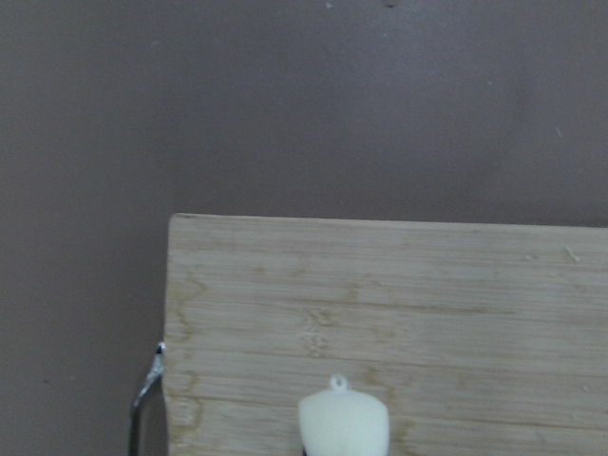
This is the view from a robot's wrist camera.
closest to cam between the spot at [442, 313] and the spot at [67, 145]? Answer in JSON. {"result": "spot at [442, 313]"}
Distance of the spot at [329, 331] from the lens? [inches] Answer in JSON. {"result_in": 8.0}
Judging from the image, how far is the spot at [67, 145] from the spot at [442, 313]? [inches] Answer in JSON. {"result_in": 8.4}
